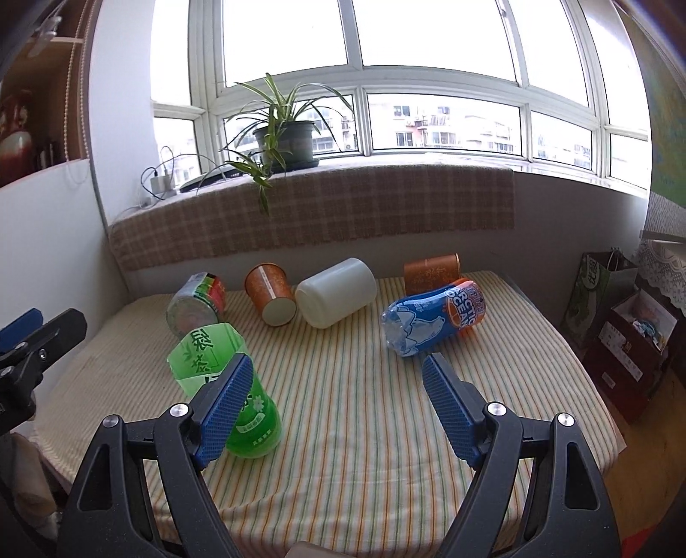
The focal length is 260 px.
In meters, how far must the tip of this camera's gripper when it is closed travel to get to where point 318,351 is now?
0.20

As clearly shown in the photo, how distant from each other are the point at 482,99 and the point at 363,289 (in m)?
1.26

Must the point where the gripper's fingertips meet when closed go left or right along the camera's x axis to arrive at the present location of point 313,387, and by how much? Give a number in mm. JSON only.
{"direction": "left", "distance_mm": 27}

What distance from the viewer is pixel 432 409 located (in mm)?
225

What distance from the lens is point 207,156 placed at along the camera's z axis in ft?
3.33

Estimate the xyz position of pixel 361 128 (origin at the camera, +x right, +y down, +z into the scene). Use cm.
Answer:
(10.4, -68.5, 101.2)

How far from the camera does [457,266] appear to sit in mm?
346

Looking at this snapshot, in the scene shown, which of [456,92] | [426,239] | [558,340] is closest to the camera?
[558,340]

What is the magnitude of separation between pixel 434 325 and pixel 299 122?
498 mm

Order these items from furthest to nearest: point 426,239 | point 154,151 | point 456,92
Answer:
point 456,92
point 154,151
point 426,239

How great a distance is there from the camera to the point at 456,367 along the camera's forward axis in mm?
266

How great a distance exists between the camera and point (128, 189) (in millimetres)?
526

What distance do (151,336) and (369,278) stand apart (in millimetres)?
380

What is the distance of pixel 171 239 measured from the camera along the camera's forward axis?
0.48 meters

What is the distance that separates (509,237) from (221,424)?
56.9 centimetres

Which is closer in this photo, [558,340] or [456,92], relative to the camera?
[558,340]

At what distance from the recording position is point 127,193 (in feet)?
1.72

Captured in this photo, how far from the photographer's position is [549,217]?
1.419 ft

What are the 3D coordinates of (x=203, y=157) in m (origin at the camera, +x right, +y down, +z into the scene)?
(-0.619, -0.590, 1.006)

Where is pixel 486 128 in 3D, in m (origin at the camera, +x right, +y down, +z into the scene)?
(0.741, -0.783, 0.991)

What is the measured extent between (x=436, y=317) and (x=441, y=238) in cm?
25.4

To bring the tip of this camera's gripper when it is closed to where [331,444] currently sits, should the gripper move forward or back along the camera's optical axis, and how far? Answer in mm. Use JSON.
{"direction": "forward", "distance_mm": 78}

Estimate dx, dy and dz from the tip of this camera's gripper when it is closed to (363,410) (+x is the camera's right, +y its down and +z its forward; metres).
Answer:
(0.024, 0.085, 0.108)

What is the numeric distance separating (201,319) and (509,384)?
0.39m

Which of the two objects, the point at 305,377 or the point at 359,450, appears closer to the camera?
the point at 359,450

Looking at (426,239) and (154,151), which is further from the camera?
(154,151)

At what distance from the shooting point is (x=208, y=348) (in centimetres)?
19.1
